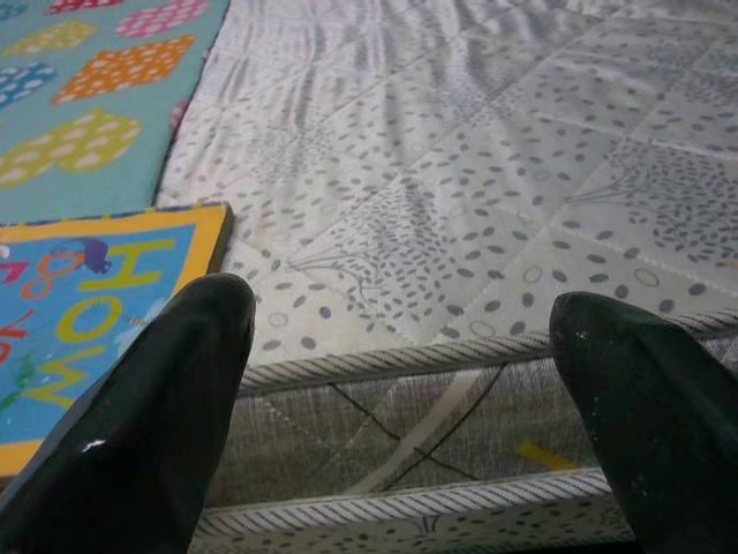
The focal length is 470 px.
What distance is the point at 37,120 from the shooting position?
451mm

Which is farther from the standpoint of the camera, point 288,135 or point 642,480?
point 288,135

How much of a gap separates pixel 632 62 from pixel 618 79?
0.095 feet

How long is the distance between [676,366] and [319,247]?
21.1cm

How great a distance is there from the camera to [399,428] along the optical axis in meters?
0.204

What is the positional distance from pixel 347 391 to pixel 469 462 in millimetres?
65

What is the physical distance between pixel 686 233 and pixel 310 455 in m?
0.211

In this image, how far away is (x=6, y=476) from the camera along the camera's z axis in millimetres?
176

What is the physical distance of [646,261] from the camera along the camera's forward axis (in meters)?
0.221

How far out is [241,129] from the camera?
1.233 ft

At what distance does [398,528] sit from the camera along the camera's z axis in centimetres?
23.5

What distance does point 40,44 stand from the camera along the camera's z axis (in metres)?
0.635

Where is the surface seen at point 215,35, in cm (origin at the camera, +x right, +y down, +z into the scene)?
(-19.0, -29.2, 55.6)

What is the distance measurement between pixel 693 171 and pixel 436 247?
0.154m

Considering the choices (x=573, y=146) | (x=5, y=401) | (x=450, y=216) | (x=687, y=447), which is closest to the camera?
(x=687, y=447)

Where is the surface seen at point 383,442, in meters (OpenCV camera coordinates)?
(0.005, 0.073, 0.207)

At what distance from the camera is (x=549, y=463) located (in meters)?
0.210

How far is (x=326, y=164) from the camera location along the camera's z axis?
1.052ft

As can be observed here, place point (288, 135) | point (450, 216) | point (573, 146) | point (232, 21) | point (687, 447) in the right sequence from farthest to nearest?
point (232, 21), point (288, 135), point (573, 146), point (450, 216), point (687, 447)

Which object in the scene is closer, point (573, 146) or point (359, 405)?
point (359, 405)

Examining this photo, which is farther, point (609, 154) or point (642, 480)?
point (609, 154)

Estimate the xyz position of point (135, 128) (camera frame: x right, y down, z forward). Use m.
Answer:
(-0.205, -0.129, 0.399)

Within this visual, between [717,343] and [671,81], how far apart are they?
0.744ft
